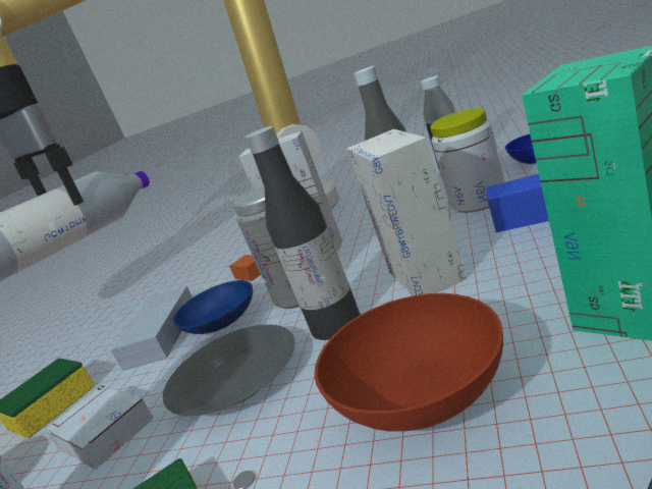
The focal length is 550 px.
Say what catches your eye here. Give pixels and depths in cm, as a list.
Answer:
- bottle (63, 219): 82.2 cm
- plate (228, 370): 60.2 cm
- box (99, 425): 54.3 cm

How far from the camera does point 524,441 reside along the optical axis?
38.0cm

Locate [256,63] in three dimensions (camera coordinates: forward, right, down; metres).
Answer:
(0.930, -0.119, -0.308)

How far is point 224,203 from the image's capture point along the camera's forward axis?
4.463ft

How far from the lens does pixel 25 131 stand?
79.1cm

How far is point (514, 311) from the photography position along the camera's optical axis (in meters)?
0.523

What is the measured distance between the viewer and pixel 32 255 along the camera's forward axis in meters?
0.791

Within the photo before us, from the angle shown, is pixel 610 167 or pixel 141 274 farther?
pixel 141 274

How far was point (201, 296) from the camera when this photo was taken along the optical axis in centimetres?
77.2

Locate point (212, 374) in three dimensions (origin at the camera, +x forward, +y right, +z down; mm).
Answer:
(606, -126, 144)

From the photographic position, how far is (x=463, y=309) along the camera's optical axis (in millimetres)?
485

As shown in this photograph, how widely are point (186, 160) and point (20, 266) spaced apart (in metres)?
1.605

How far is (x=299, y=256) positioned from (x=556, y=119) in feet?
0.901

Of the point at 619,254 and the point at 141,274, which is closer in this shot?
the point at 619,254

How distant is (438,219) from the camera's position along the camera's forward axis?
579 mm

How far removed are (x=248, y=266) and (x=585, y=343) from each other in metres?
0.500

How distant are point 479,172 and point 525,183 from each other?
77 millimetres

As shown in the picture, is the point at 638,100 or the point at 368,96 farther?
the point at 368,96
